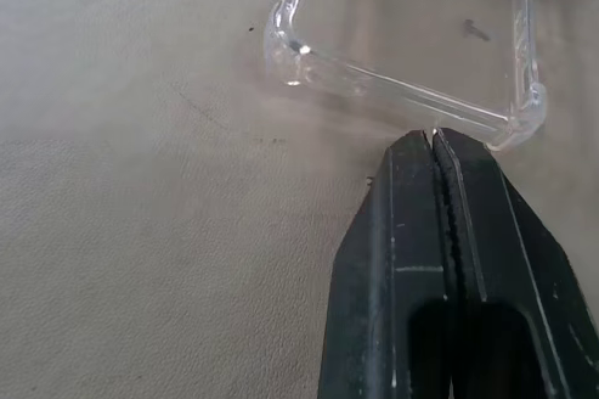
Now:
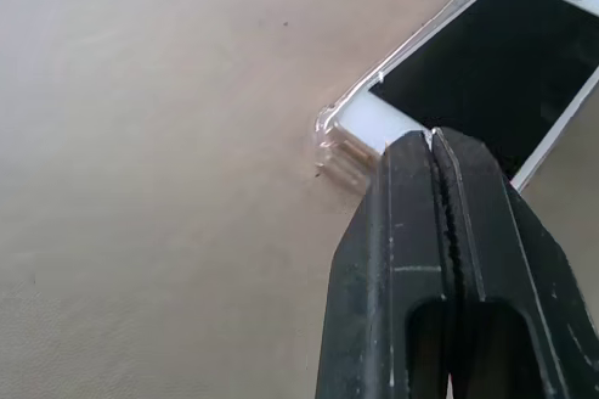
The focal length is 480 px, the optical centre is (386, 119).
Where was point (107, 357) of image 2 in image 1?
out of view
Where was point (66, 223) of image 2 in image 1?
out of view
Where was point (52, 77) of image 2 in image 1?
out of view
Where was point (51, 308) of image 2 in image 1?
out of view
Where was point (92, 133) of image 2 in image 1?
out of view
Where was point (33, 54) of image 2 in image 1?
out of view
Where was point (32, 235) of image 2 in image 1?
out of view
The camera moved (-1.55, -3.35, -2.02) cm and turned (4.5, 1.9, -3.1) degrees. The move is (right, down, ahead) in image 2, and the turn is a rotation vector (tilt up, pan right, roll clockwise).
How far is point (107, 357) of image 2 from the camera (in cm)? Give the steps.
Same point in image 1: out of view, so can't triangulate
Depth ≈ 9.4 cm
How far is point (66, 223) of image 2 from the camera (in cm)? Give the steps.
Same point in image 1: out of view, so can't triangulate
Depth ≈ 10.8 cm
